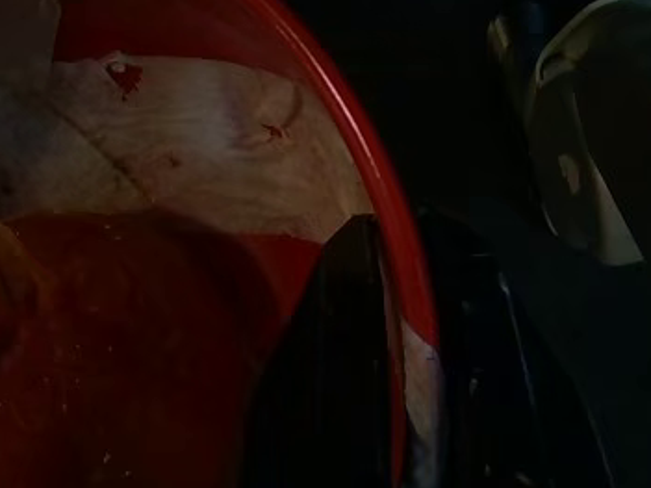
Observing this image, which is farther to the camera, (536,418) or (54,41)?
(54,41)

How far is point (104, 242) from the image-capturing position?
0.13 metres

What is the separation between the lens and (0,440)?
126 millimetres

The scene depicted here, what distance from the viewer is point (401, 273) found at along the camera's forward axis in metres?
0.08

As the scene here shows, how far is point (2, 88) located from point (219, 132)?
38 millimetres

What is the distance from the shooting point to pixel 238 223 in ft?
0.47

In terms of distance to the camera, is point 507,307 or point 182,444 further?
point 182,444

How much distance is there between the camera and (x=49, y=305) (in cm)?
12.8

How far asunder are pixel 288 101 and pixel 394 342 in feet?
0.17

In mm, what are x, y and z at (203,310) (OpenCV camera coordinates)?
(-22, 12, 139)

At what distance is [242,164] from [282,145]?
0.01 m

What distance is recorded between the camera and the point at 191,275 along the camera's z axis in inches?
5.46

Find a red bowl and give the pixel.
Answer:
(314, 93)

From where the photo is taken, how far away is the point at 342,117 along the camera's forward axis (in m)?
0.08

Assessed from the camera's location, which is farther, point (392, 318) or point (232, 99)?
point (232, 99)

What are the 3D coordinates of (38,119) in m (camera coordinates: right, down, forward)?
(-0.052, -0.023, 0.139)

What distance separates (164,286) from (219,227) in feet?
0.05

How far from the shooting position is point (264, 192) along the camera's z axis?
135mm
